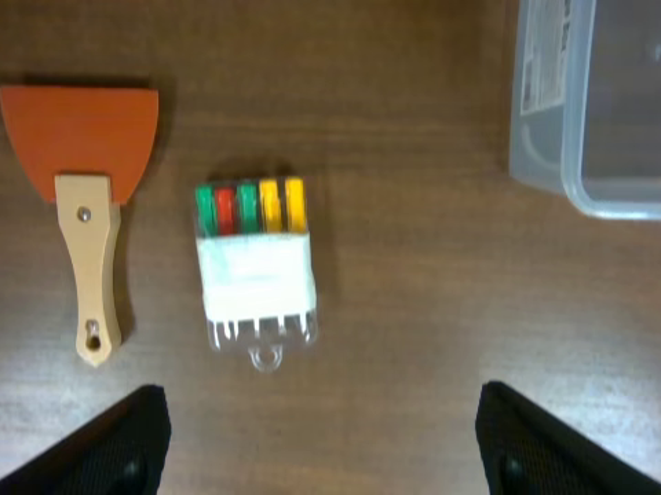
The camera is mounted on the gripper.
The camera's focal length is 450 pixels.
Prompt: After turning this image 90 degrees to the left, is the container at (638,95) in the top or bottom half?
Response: top

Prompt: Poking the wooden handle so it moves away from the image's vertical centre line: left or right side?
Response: right

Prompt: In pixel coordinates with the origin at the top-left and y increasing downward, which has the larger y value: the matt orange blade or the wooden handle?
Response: the wooden handle

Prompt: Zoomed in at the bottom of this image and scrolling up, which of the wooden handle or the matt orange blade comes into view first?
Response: the wooden handle

